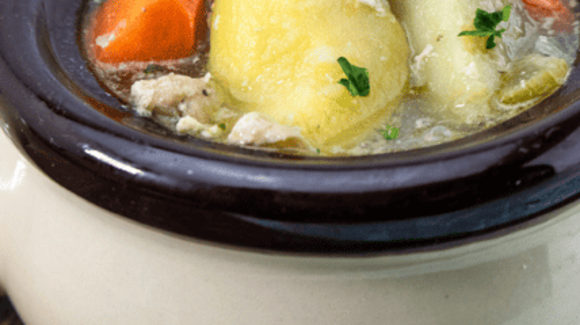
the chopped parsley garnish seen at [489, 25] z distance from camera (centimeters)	23.1
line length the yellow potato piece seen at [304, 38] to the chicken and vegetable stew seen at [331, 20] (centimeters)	0.6
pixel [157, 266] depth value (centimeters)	21.4
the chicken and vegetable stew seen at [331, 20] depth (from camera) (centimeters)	23.0
